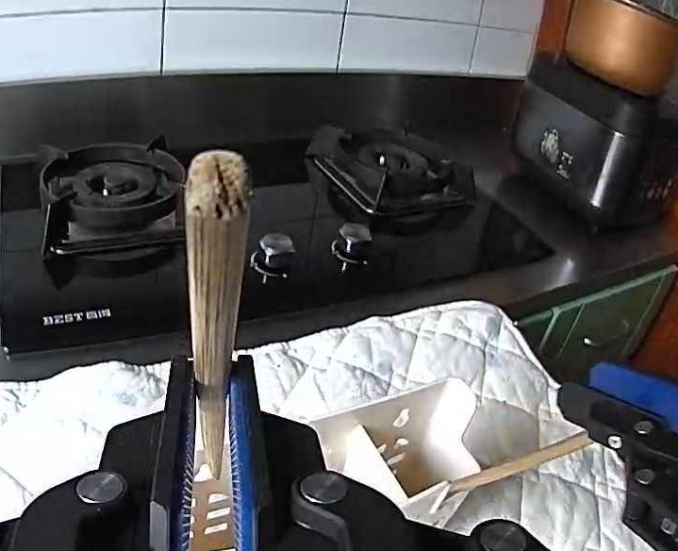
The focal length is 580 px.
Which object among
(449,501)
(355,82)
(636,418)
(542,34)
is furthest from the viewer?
(542,34)

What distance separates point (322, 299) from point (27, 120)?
0.550 m

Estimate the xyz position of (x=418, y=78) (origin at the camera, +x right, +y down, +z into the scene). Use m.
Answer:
(0.168, -0.384, 1.108)

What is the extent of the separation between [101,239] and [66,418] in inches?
11.05

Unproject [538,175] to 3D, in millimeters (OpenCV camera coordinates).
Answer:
(363, -168, 991)

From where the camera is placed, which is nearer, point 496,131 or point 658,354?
point 658,354

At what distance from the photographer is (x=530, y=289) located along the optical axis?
768 mm

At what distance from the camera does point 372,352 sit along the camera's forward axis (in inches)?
22.45

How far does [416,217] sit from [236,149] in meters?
0.327

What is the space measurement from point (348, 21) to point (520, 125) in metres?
0.367

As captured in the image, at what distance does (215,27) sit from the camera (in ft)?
2.903

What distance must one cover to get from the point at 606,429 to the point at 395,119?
1000 mm

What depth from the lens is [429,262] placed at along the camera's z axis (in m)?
0.771

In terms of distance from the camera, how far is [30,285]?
57.6 centimetres

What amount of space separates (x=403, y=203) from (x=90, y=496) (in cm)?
80.4

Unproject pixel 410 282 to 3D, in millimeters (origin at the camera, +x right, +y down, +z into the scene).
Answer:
(90, 9, 728)

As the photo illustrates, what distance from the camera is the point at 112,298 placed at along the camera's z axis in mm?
592

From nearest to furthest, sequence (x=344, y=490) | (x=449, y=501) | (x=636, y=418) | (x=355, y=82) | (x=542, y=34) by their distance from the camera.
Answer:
(x=344, y=490), (x=636, y=418), (x=449, y=501), (x=355, y=82), (x=542, y=34)

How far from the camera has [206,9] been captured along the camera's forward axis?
0.859 metres

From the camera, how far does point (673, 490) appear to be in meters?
0.157

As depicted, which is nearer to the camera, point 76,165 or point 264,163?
point 76,165

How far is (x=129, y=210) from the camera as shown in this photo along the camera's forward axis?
2.176 ft

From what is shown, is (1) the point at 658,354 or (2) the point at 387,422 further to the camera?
(1) the point at 658,354
